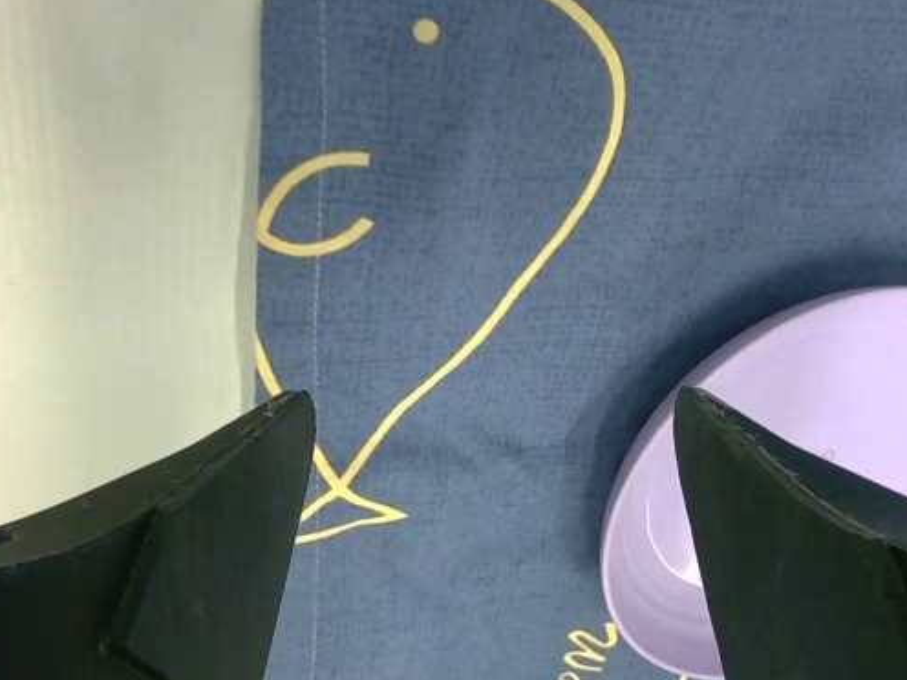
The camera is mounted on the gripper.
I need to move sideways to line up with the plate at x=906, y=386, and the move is 17.6 cm to the right.
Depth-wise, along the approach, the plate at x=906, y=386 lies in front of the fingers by 9.1 cm.
